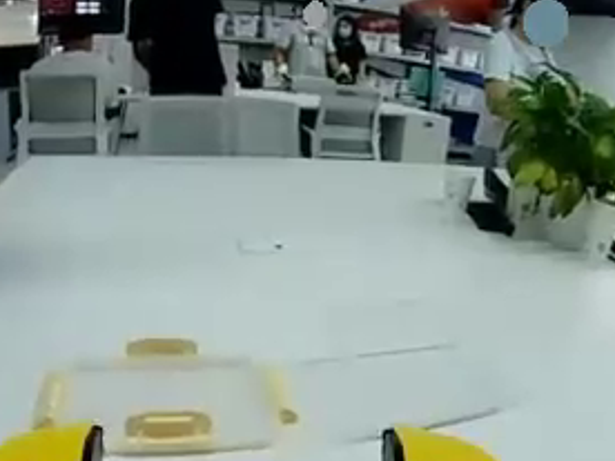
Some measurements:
Prompt: How far from the camera would you say the point at 239,243 is in metres? Tell me briefly.
Response: About 0.685 metres from the camera.

Prompt: Length of the straight line joining the point at 128,163 and the point at 286,21 in metres? Tell me briefly.
Response: Straight line: 5.235 metres.

Prompt: Can you tell how far the point at 513,230 is from the camera in metres? Tell me briefly.
Response: The depth is 0.868 metres.

Prompt: what is distance of the point at 602,228 to the camera
Report lengths in metres. Tell me briefly.
Response: It's about 0.753 metres away.

Prompt: Quick one: depth of the point at 286,21 in metres? Tell me briefly.
Response: Somewhere near 5.651 metres.

Prompt: Give the depth of the point at 471,263 relative to the camera. Report lengths in metres. Tell me briefly.
Response: 0.705 metres from the camera.

Prompt: Report the point-to-point distance between the point at 513,230 and the point at 602,228. Report lengths in metres. Tell me briefly.
Response: Just about 0.185 metres.

